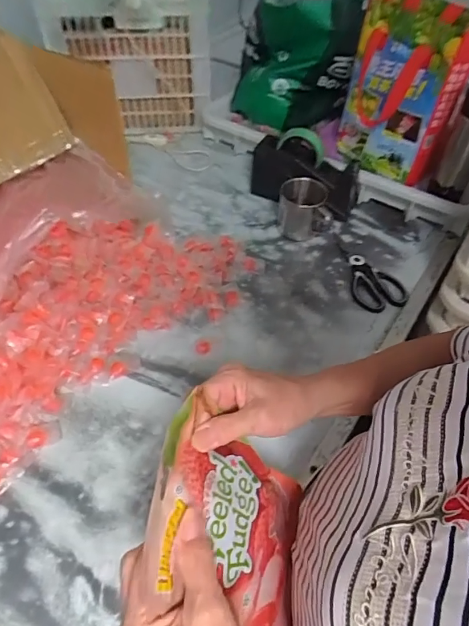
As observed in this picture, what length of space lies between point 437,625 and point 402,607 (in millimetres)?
20

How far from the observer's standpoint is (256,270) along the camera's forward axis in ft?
2.506

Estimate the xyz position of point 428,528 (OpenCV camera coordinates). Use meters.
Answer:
(0.112, 0.125, 0.248)

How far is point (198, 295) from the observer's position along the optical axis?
70.2 cm

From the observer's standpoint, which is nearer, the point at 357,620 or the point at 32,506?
the point at 357,620

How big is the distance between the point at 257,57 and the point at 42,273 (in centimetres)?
66.9

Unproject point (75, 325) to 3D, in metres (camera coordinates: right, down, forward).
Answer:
(-0.228, 0.019, 0.647)

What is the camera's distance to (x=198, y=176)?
3.176 ft

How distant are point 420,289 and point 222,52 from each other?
1360mm

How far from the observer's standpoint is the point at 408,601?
0.220 m

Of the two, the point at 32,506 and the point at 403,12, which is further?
the point at 403,12

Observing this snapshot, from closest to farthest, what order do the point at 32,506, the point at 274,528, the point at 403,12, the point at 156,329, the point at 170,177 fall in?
the point at 274,528 < the point at 32,506 < the point at 156,329 < the point at 403,12 < the point at 170,177

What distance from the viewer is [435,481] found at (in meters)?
0.266

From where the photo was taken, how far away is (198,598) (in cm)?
26.2

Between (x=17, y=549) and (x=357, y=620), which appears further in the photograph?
(x=17, y=549)

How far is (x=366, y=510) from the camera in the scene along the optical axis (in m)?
0.293

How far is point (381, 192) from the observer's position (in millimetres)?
853

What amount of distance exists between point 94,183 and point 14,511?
45.4 centimetres

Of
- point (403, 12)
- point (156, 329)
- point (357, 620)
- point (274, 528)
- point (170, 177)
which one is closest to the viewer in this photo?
point (357, 620)

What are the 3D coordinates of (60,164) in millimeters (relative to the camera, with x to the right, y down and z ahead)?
(-256, -217, 679)

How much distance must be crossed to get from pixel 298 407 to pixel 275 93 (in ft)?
2.668

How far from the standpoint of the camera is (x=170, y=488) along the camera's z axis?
0.306m

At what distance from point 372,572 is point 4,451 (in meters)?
0.435
